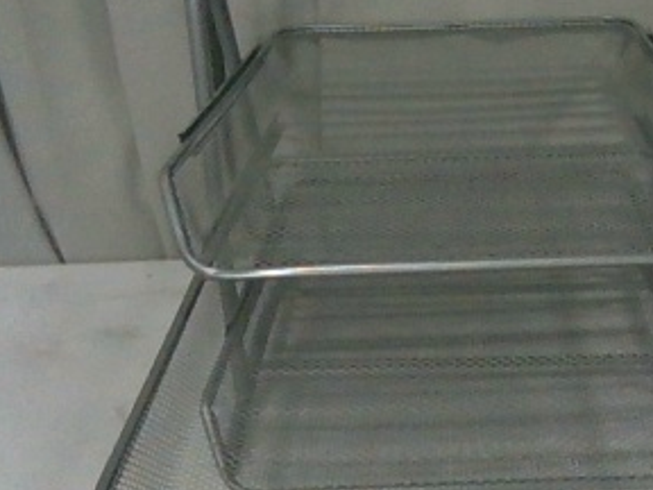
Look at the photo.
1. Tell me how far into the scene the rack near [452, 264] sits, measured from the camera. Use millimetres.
395
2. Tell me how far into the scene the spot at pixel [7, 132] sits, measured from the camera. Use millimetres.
746
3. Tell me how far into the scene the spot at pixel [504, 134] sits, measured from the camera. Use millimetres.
698
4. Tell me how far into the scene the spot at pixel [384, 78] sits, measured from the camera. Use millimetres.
690
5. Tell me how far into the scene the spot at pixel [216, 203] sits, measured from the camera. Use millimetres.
471
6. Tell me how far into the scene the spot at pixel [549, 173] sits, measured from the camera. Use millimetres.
658
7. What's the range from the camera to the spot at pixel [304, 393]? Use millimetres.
573
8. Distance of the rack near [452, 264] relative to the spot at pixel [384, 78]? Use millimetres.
324
